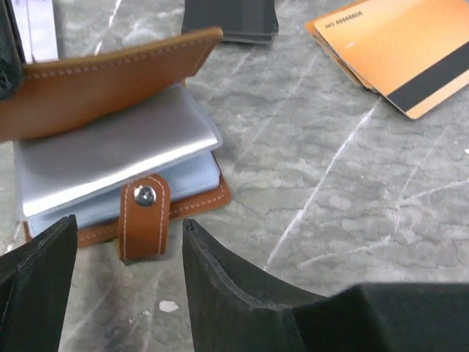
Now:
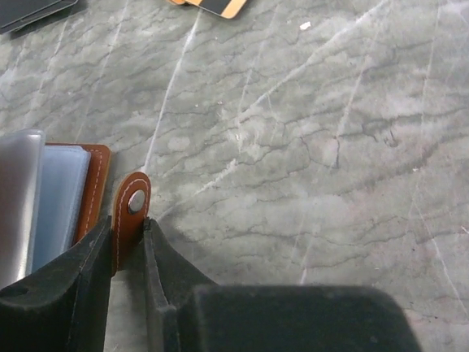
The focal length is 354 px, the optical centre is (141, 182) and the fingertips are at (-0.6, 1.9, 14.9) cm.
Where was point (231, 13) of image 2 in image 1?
[414, 115]
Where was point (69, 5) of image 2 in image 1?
[261, 42]
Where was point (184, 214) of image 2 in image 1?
[334, 265]
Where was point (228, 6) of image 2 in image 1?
[413, 108]
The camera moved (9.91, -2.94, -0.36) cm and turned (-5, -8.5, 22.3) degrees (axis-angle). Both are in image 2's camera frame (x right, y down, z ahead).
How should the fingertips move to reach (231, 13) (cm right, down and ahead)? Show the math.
Same point in image 1: (414, 115)
Lens distortion: small
Corrected for the turn = (414, 115) rotated by (5, 8.5, -22.3) degrees = (457, -57)
Shift in x = 457 - 231 = 226 px
Pixels from centre = 457 - 141 = 316 px
Depth = (focal length × move right - pixels from centre × move ahead) / shift = (354 × 9.91 - 316 × (-0.36)) / 226 = (3508.14 - (-113.76)) / 226 = 3621.9 / 226 = 16.0 cm
Right of the camera = (x - centre x) × depth / focal length = (231 - 141) × 16.0 / 354 = 4.1 cm
Down from the camera = (y - centre y) × depth / focal length = (13 - 182) × 16.0 / 354 = -7.6 cm
From the fingertips = (right, down, depth) - fingertips = (4.1, -7.6, 16.0) - (-0.6, 1.9, 14.9) = (4.7, -9.5, 1.1) cm
Between the fingers? no
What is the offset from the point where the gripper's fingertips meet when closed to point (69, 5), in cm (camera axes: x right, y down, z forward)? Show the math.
Same point in image 1: (261, 42)
Lens distortion: small
Corrected for the turn = (261, 42) rotated by (5, 8.5, -22.3) degrees = (252, -53)
Shift in x = 252 - 69 = 183 px
Pixels from centre = 252 - 141 = 111 px
Depth = (focal length × move right - pixels from centre × move ahead) / shift = (354 × 9.91 - 111 × (-0.36)) / 183 = (3508.14 - (-39.96)) / 183 = 3548.1 / 183 = 19.4 cm
Right of the camera = (x - centre x) × depth / focal length = (69 - 141) × 19.4 / 354 = -3.9 cm
Down from the camera = (y - centre y) × depth / focal length = (5 - 182) × 19.4 / 354 = -9.7 cm
From the fingertips = (right, down, depth) - fingertips = (-3.9, -9.7, 19.4) - (-0.6, 1.9, 14.9) = (-3.3, -11.6, 4.5) cm
Between the fingers? no
